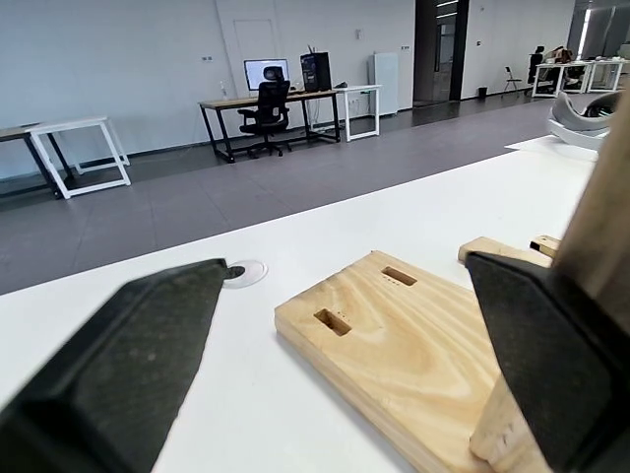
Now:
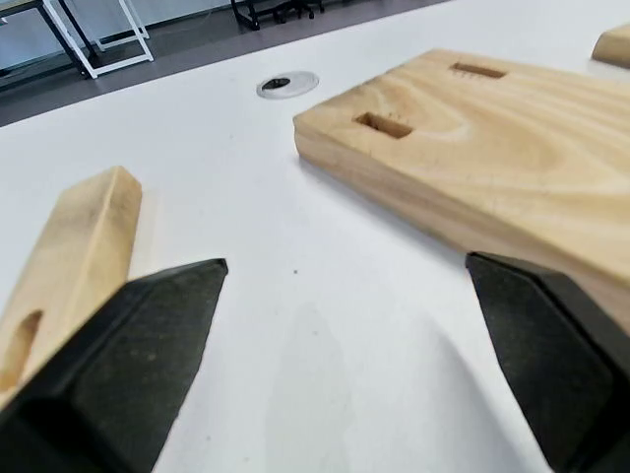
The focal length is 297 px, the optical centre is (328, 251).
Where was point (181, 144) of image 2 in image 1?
hidden
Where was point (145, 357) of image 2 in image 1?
on the gripper
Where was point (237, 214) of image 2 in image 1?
hidden
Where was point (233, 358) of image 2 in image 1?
out of view
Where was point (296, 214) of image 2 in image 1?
[235, 407]
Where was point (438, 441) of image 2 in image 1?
out of view
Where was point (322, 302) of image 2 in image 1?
out of view
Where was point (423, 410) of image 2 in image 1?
out of view
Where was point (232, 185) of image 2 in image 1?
hidden
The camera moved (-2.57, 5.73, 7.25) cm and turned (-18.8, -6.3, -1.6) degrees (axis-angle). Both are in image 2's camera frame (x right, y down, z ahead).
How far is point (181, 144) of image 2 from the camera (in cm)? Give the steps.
Match in image 1: hidden, so can't triangulate
Estimated depth ≈ 25.4 cm
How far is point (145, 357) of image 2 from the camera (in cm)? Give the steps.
Match in image 1: it moves with the camera, so can't triangulate
Estimated depth ≈ 6.0 cm
